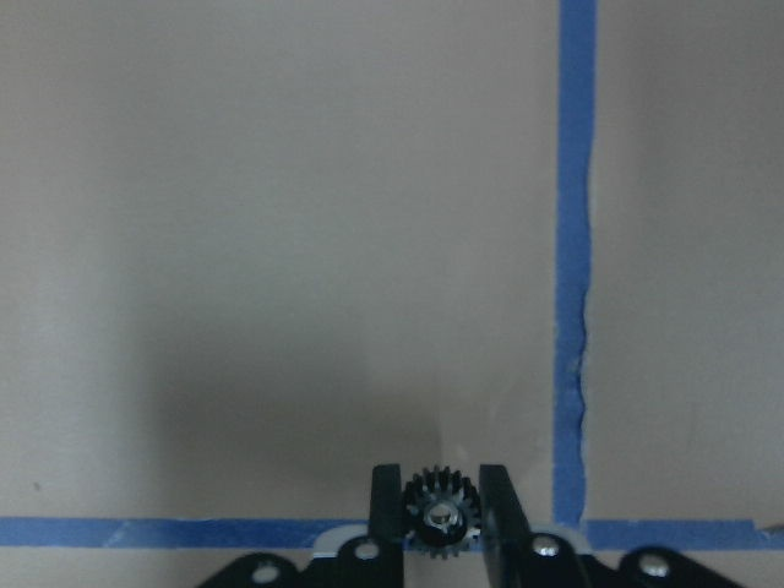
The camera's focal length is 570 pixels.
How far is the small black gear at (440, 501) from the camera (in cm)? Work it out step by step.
Actual size ≈ 2.3 cm
Edge pixels: (436, 466), (448, 554)
Apparent size = sqrt((448 - 436)^2 + (554 - 466)^2) = 89 px
Distance from the camera = focal length * actual size / apparent size = 570 * 2.3 / 89 = 14.7 cm
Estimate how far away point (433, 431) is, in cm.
19.4
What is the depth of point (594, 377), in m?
0.19
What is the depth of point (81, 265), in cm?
19.3
